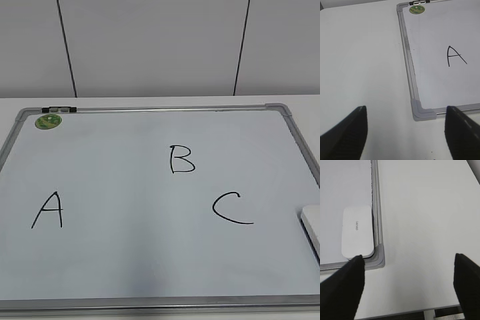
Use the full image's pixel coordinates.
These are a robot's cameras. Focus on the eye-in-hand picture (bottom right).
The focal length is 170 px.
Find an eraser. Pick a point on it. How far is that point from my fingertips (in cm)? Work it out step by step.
Where the fingertips would meet: at (408, 266), depth ≈ 12.1 cm
Eraser: at (357, 232), depth ≈ 35.7 cm
Ahead = object depth - fingertip depth = 35.7 - 12.1 = 23.6 cm
Right of the fingertips ≈ -11.0 cm
Down from the fingertips ≈ -2.1 cm
Total distance = √(ahead² + right² + down²) = √(23.6² + (-11.0)² + (-2.1)²) = 26.1 cm
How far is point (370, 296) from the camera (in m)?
0.314
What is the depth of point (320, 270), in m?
0.324
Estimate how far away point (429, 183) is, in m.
0.501
